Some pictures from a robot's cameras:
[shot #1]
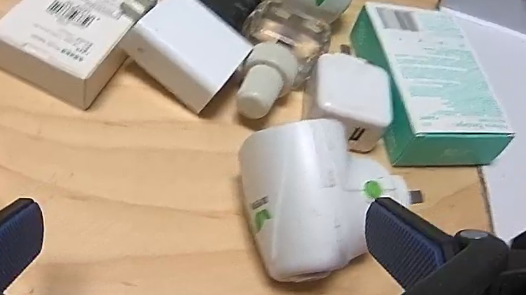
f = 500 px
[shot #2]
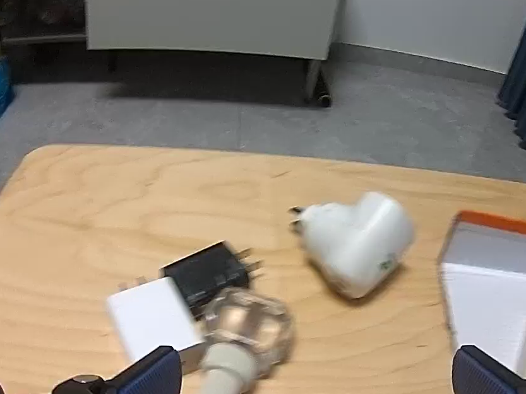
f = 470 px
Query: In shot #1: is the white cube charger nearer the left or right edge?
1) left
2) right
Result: 2
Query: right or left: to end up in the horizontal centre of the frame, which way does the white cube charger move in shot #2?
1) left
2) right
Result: 2
